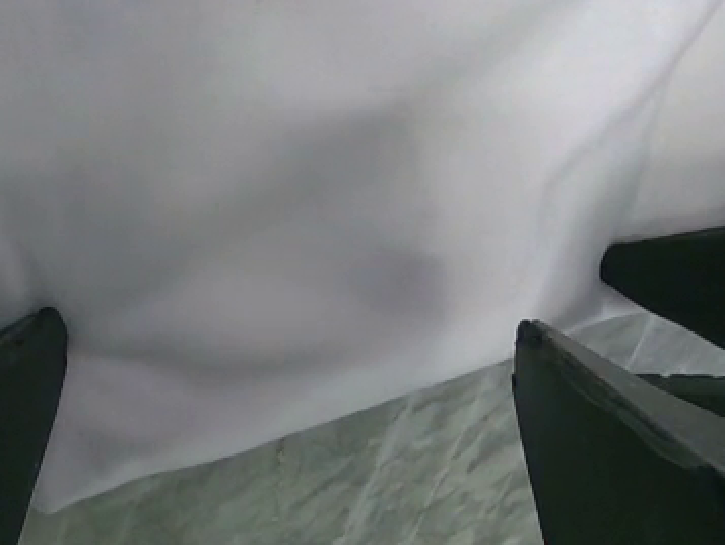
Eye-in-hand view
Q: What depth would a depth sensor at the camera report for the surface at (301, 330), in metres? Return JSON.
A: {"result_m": 0.178}
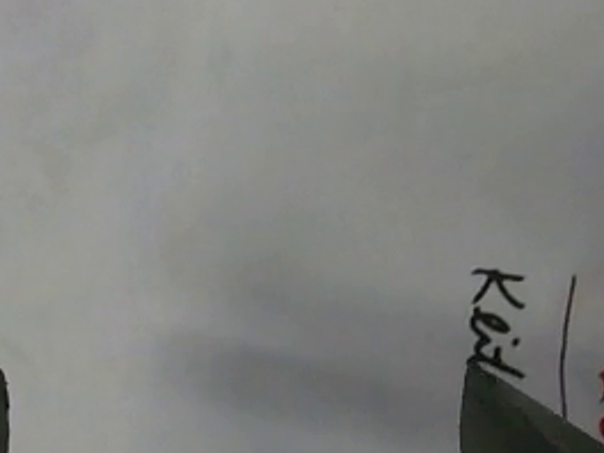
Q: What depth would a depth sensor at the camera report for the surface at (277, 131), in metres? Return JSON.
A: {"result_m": 0.188}
